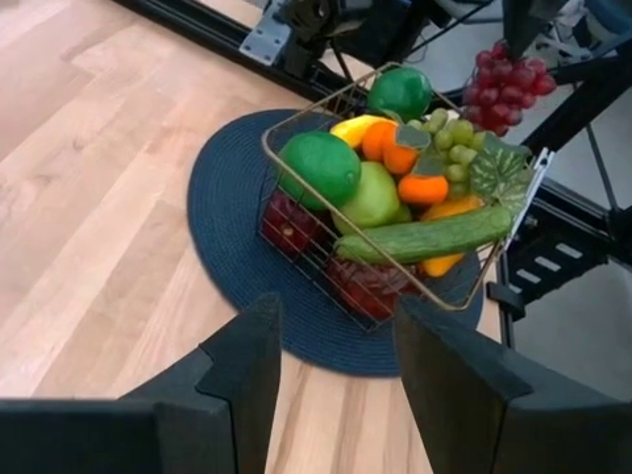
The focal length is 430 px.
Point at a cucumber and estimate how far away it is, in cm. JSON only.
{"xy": [415, 241], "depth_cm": 36.4}
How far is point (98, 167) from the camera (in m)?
0.43
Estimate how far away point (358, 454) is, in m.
0.36
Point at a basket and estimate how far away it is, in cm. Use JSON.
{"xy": [298, 229], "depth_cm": 41.1}
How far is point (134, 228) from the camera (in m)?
0.41
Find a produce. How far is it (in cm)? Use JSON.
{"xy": [400, 91], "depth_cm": 47.5}
